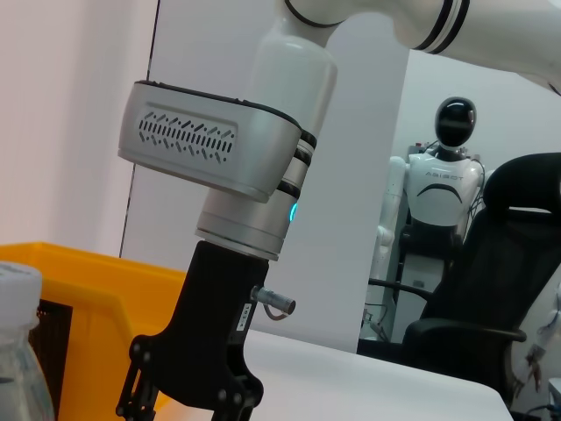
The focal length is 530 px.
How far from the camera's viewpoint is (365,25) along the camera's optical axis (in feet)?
2.585

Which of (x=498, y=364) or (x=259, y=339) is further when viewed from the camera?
(x=498, y=364)

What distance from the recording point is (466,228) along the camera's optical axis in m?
2.264

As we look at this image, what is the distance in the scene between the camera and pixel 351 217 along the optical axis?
80.4 cm

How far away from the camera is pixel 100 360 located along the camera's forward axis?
1.386 ft

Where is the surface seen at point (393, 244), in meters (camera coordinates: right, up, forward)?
(0.526, -0.140, 2.377)

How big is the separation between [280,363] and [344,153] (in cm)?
32.1

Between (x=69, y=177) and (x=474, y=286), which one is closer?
(x=69, y=177)

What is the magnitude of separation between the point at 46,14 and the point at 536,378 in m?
2.437

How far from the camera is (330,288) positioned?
813 mm

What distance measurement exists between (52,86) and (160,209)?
0.261m

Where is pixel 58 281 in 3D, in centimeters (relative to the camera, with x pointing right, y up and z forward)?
(-17.0, -5.4, 42.2)

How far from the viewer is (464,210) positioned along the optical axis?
220.5 centimetres

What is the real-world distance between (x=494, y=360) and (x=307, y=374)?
100.6cm

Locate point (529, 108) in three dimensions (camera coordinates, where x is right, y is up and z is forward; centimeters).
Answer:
(114.4, 46.9, 241.9)

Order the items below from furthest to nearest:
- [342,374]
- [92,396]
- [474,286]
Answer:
[474,286] > [342,374] > [92,396]

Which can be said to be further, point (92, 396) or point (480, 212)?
point (480, 212)

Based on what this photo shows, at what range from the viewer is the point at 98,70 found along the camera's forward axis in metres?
0.742

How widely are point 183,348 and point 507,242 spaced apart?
1.657 metres

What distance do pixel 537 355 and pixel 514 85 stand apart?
1184 millimetres

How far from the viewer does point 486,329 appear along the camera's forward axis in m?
1.377

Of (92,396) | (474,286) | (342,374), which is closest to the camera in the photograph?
(92,396)

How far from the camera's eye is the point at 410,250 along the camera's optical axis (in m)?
2.321
